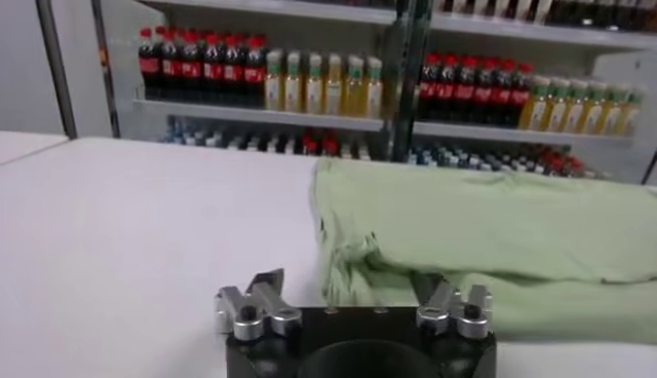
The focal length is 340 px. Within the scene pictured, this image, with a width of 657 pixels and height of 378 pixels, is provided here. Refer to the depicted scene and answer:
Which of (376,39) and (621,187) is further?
(376,39)

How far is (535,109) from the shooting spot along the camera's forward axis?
1259 mm

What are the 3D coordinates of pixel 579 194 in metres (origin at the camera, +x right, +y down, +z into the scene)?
(0.381, 0.000, 0.510)

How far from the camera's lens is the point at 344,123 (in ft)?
4.061

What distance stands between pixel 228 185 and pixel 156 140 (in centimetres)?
106.5

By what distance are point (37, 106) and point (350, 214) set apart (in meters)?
2.165

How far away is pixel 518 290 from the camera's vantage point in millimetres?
286

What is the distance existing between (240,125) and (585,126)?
1383mm

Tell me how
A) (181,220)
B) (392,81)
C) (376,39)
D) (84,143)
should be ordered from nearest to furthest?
(181,220) < (84,143) < (392,81) < (376,39)

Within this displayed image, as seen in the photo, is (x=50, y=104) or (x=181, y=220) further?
(x=50, y=104)

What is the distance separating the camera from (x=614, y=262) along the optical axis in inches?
13.53

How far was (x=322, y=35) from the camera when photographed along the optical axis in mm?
1409

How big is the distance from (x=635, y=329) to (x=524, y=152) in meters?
1.445

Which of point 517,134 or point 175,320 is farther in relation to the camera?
point 517,134

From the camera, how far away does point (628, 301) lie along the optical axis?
0.922 ft

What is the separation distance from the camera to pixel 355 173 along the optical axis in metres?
0.498

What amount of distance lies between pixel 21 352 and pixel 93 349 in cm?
3.8

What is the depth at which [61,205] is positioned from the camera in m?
0.345

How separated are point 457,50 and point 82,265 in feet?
5.100

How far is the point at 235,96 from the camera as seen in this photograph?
1.226 metres

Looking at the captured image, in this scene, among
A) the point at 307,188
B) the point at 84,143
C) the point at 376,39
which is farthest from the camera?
the point at 376,39

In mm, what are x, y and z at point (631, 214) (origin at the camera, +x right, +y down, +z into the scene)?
(416, 27, 460)

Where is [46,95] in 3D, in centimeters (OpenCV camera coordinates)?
(-148.2, -52.3, 176.2)
